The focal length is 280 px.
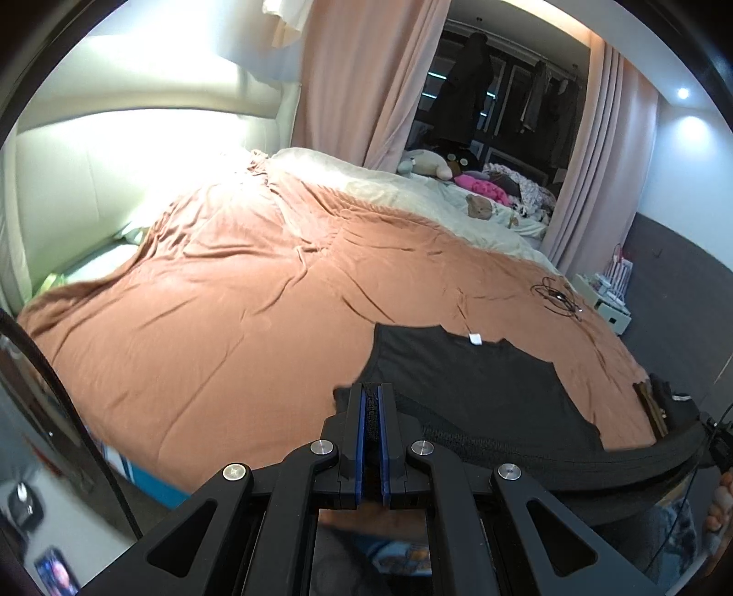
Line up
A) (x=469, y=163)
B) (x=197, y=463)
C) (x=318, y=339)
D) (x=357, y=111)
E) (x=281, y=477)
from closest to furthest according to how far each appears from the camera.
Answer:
(x=281, y=477) < (x=197, y=463) < (x=318, y=339) < (x=357, y=111) < (x=469, y=163)

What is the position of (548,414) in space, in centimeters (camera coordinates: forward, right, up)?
(40.4, 32.0, -17.2)

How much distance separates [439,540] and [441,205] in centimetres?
140.0

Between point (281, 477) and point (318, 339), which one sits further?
point (318, 339)

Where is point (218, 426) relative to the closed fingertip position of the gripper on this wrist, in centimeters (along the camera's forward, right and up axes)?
(14.4, -17.1, -9.0)

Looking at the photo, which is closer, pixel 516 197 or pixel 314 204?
pixel 314 204

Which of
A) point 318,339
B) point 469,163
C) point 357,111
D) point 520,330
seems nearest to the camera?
point 318,339

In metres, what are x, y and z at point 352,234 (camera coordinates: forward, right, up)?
(0.910, -0.051, 0.274)

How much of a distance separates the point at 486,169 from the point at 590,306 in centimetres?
129.8

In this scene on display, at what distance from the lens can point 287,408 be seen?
326 mm

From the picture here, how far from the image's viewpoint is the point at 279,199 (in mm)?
823

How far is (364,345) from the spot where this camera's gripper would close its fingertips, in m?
0.337

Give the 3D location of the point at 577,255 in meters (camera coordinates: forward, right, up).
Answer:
(1.527, 1.455, 0.428)

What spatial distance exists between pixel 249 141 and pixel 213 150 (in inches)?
15.66

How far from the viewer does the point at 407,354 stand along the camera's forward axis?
0.464m

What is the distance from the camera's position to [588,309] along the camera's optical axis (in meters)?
0.968

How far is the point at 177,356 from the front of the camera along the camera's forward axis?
1.095ft

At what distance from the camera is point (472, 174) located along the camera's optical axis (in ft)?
5.724

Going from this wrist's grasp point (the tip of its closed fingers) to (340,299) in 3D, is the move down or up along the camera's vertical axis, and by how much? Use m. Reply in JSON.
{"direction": "up", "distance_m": 0.072}

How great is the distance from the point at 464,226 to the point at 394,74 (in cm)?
107.9

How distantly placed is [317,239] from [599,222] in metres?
1.872

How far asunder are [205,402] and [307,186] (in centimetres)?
90.1

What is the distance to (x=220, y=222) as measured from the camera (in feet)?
1.974

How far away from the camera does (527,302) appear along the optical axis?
832 millimetres

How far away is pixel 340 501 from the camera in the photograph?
6.3cm

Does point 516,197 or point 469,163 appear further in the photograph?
point 469,163

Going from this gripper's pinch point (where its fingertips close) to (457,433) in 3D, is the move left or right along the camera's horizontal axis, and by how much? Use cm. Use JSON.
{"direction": "right", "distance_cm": 12.0}
